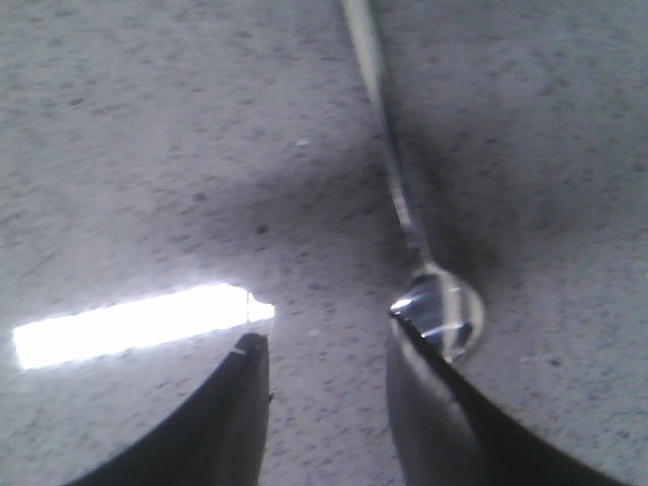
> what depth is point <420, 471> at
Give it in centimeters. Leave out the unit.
8.9
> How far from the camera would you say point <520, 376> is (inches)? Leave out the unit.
8.1
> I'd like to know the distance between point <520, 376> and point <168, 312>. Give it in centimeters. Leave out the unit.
14.4
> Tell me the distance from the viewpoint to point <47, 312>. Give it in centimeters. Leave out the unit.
19.4
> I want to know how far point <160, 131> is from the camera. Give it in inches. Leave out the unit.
7.4
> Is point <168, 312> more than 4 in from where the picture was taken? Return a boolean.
True
